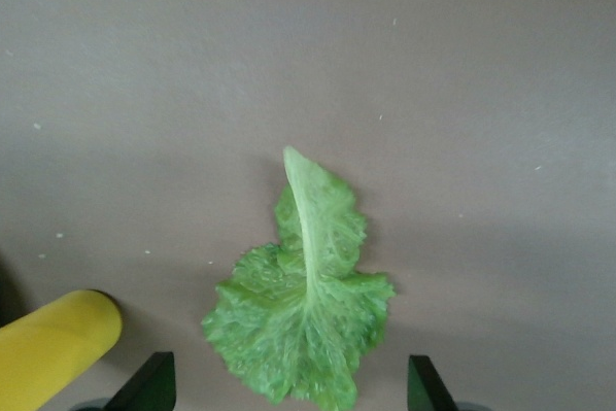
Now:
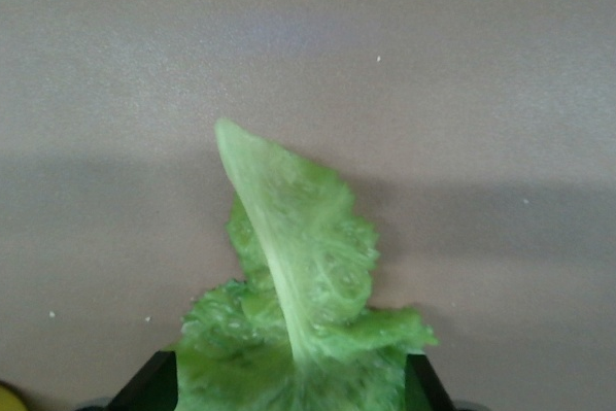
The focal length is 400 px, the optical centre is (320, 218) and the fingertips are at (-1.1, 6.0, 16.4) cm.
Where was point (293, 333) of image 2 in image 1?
[309, 276]
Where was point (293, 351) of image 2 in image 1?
[307, 287]
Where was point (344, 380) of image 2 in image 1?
[334, 314]
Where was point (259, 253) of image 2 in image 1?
[294, 226]
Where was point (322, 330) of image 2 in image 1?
[326, 277]
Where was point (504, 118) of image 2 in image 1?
[451, 163]
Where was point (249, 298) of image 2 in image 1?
[282, 254]
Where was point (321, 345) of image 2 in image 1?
[325, 286]
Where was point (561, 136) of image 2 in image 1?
[486, 179]
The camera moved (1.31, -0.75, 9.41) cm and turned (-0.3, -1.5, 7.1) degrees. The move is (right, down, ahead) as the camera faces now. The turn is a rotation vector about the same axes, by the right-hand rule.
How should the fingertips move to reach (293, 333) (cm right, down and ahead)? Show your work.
In image 1: (309, 276)
Lens distortion: small
With the camera's turn undone = (309, 276) rotated by (0.3, 1.5, -7.1) degrees = (327, 274)
Parallax in y = 274 - 333 = -59 px
Pixels from centre = 274 - 218 = 56 px
Depth = (focal length * move down - pixels from centre * move ahead) / parallax = (400 * (-0.75) - 56 * 9.41) / (-59) = (-300 - 526.96) / (-59) = -826.96 / (-59) = 14.0 cm
Right of the camera = (x - centre x) * depth / focal length = (293 - 320) * 14.0 / 400 = -0.9 cm
Down from the camera = (y - centre y) * depth / focal length = (333 - 218) * 14.0 / 400 = 4.0 cm
From the fingertips = (right, down, depth) - fingertips = (-0.9, 4.0, 14.0) - (-1.1, 6.0, 16.4) = (0.2, -2.0, -2.4) cm
Between the fingers? no
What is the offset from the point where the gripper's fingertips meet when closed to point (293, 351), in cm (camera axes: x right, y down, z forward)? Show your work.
In image 1: (307, 287)
Lens distortion: small
With the camera's turn undone = (307, 287) rotated by (0.3, 1.5, -7.1) degrees = (326, 285)
Parallax in y = 285 - 351 = -66 px
Pixels from centre = 285 - 218 = 67 px
Depth = (focal length * move down - pixels from centre * move ahead) / parallax = (400 * (-0.75) - 67 * 9.41) / (-66) = (-300 - 630.47) / (-66) = -930.47 / (-66) = 14.1 cm
Right of the camera = (x - centre x) * depth / focal length = (293 - 320) * 14.1 / 400 = -1.0 cm
Down from the camera = (y - centre y) * depth / focal length = (351 - 218) * 14.1 / 400 = 4.7 cm
From the fingertips = (right, down, depth) - fingertips = (-1.0, 4.7, 14.1) - (-1.1, 6.0, 16.4) = (0.1, -1.3, -2.3) cm
Between the fingers? maybe
